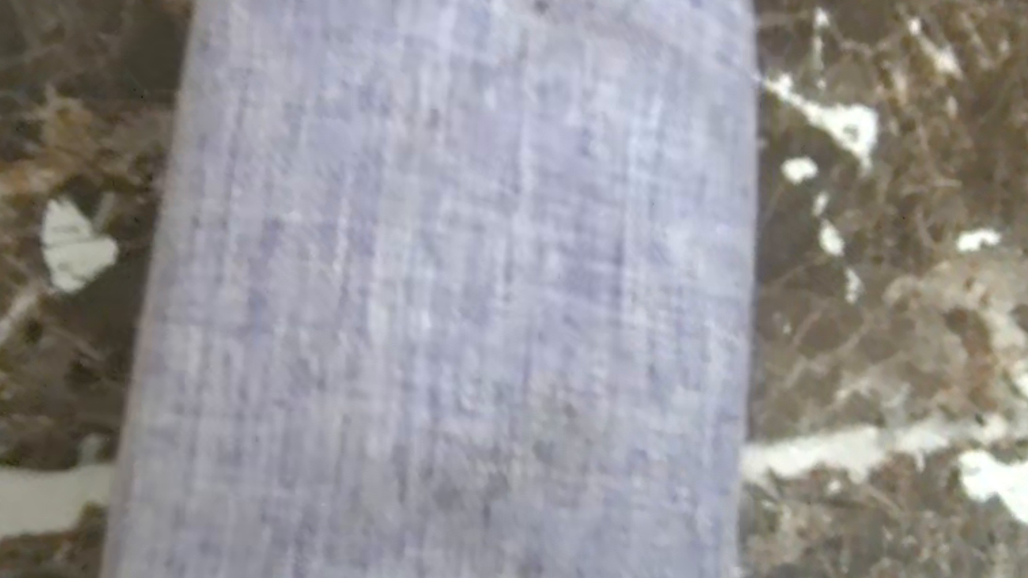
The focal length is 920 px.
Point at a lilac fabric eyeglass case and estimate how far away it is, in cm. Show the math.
Position in the image: (443, 249)
Endpoints: (122, 437), (736, 534)
Apparent size = √((736 - 122)² + (534 - 437)²) = 622 px
Physical size ≈ 5.8 cm
Depth = focal length × physical size / apparent size = 920 × 5.8 / 622 = 8.6 cm
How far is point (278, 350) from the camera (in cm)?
7.7
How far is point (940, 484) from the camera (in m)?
0.128
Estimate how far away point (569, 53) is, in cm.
8.9
